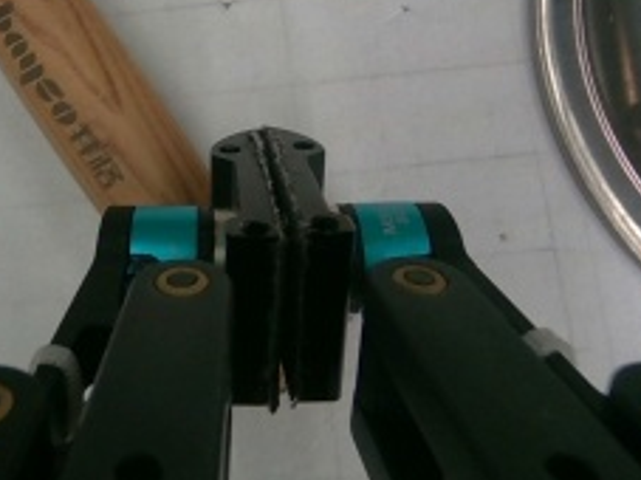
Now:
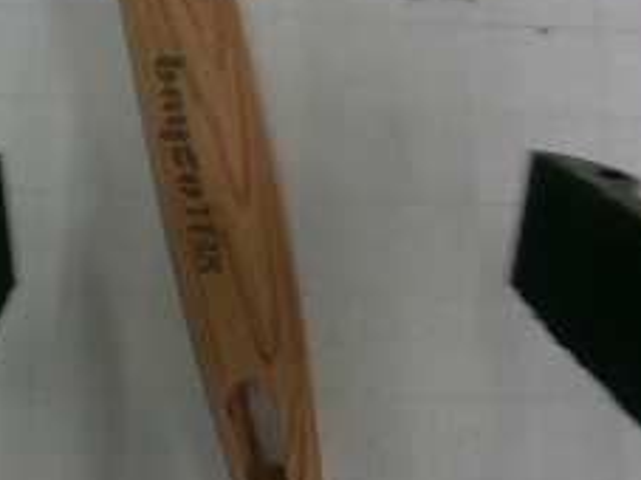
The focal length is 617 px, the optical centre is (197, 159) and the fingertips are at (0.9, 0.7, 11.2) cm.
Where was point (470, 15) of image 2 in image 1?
[149, 1]
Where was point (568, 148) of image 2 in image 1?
[261, 119]
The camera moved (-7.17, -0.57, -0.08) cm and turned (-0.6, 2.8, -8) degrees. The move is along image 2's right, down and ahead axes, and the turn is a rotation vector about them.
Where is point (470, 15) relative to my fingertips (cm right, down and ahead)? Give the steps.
In image 1: (149, 1)
Lens distortion: small
Corrected for the turn = (149, 1) rotated by (0.6, -2.8, 8) degrees = (142, -14)
Disparity in x = 142 - 470 = -328 px
Pixels from centre = 142 - 197 = -55 px
Depth = (focal length * move right - pixels from centre * move ahead) / disparity = (617 * (-7.17) - (-55) * (-0.08)) / (-328) = (-4423.89 - 4.4) / (-328) = -4428.29 / (-328) = 13.5 cm
Right of the camera = (x - centre x) * depth / focal length = (470 - 197) * 13.5 / 617 = 6.0 cm
Down from the camera = (y - centre y) * depth / focal length = (15 - 159) * 13.5 / 617 = -3.2 cm
Offset = (right, down, depth) - fingertips = (6.0, -3.2, 13.5) - (0.9, 0.7, 11.2) = (5.1, -3.9, 2.3) cm
Would closing now pinch that exact spot? no
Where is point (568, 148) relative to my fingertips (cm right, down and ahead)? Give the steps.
In image 1: (261, 119)
Lens distortion: small
Corrected for the turn = (261, 119) rotated by (0.6, -2.8, 8) degrees = (236, 120)
Disparity in x = 236 - 568 = -332 px
Pixels from centre = 236 - 197 = 39 px
Depth = (focal length * move right - pixels from centre * move ahead) / disparity = (617 * (-7.17) - 39 * (-0.08)) / (-332) = (-4423.89 - (-3.12)) / (-332) = -4420.77 / (-332) = 13.3 cm
Right of the camera = (x - centre x) * depth / focal length = (568 - 197) * 13.3 / 617 = 8.0 cm
Down from the camera = (y - centre y) * depth / focal length = (148 - 159) * 13.3 / 617 = -0.2 cm
Offset = (right, down, depth) - fingertips = (8.0, -0.2, 13.3) - (0.9, 0.7, 11.2) = (7.1, -0.9, 2.1) cm
Would closing now pinch that exact spot? no
